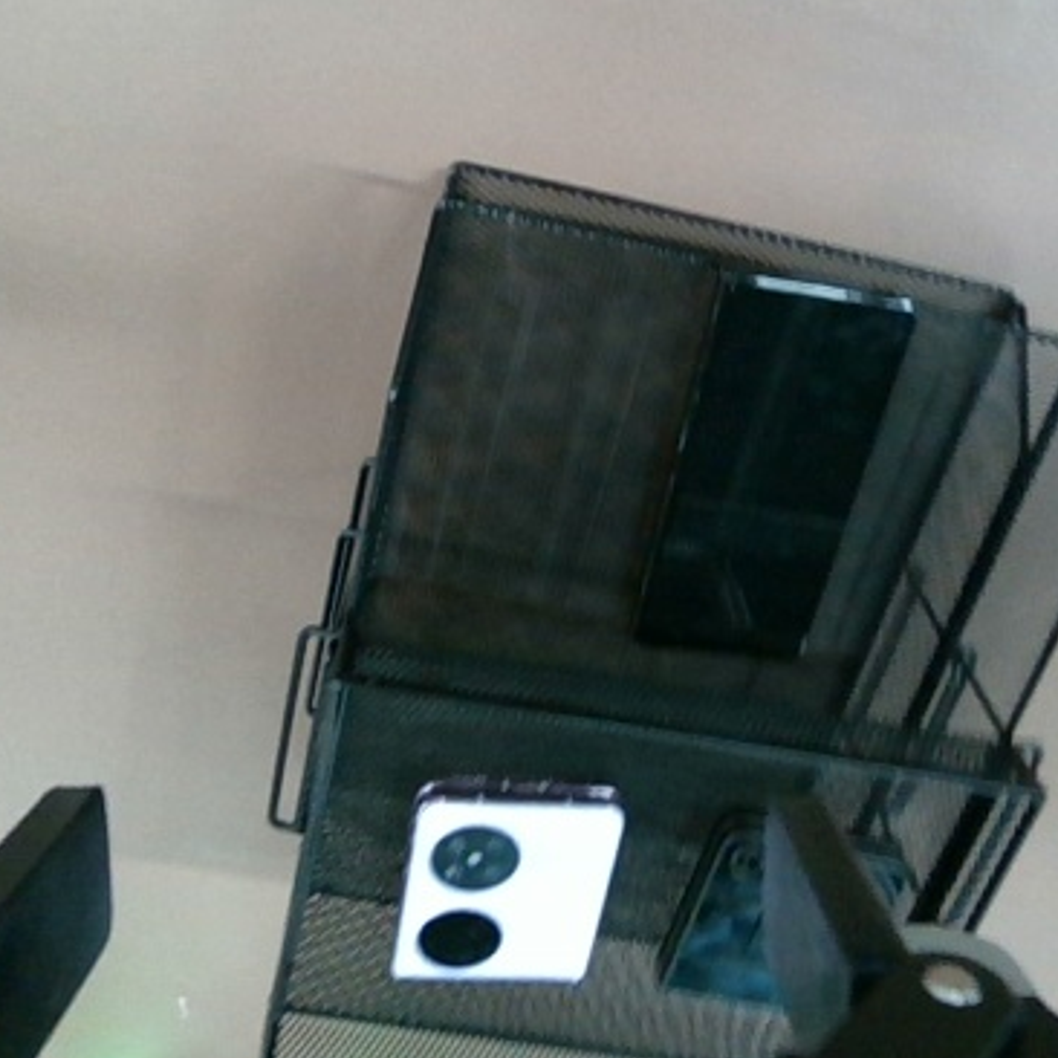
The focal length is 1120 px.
If the folded phone near (724,914) gets towed away from the middle of the image, which side goes last, right or left?

left

With a horizontal ruler's zero at the left edge of the photo, which has the larger reading, the folded phone near (724,914) or the lilac phone near (510,883)?

the folded phone

